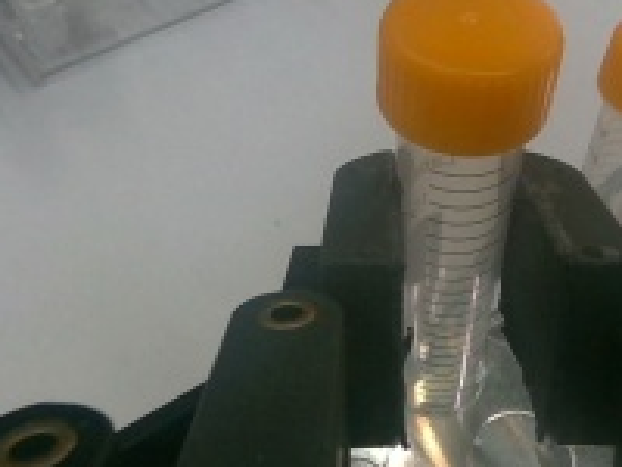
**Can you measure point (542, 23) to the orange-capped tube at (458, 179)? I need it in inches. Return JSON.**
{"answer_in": 0.8}

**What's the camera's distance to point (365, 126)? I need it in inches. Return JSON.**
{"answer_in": 11.3}

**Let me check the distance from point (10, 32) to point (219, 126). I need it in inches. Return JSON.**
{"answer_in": 5.1}

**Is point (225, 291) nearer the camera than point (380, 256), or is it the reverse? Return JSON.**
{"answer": "point (380, 256)"}

